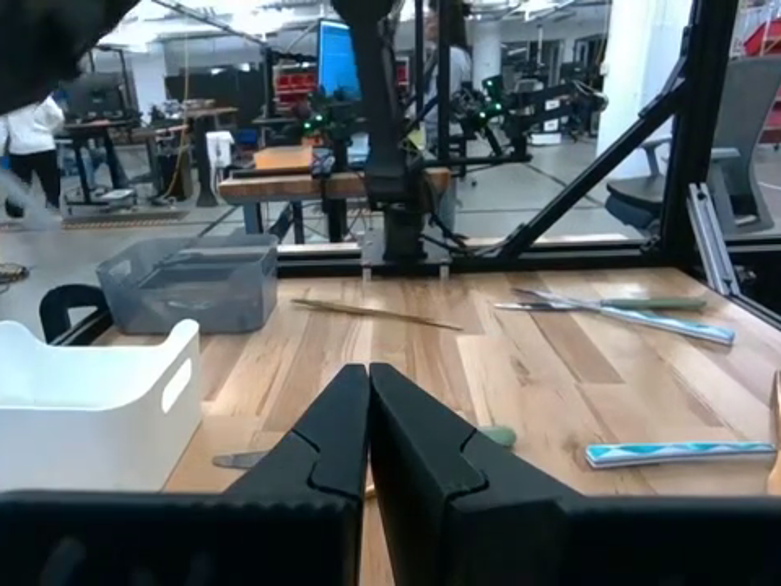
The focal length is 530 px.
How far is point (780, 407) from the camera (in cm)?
38.1
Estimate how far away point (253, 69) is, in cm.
417.0
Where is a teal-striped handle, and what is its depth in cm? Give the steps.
Pixel: (610, 454)
Edges: (586, 457), (773, 451)
Size in pixels = sqrt((773 - 586)^2 + (457 - 451)^2) = 187 px
True size: about 12.1 cm
Distance = focal length * true size / size in pixels = 530 * 12.1 / 187 = 34.3 cm
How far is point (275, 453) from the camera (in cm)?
6.8
